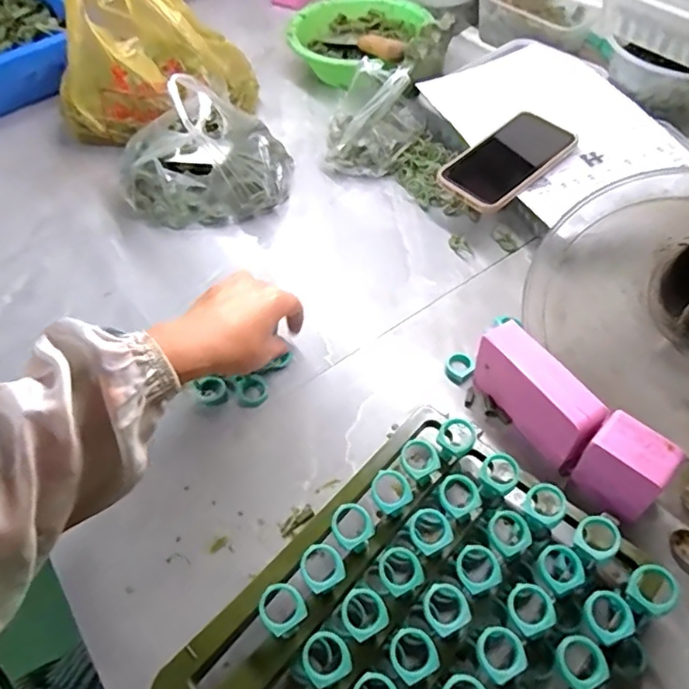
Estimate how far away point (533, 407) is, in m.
0.440
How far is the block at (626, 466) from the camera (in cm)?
42.4
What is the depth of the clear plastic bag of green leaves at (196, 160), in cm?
63.5
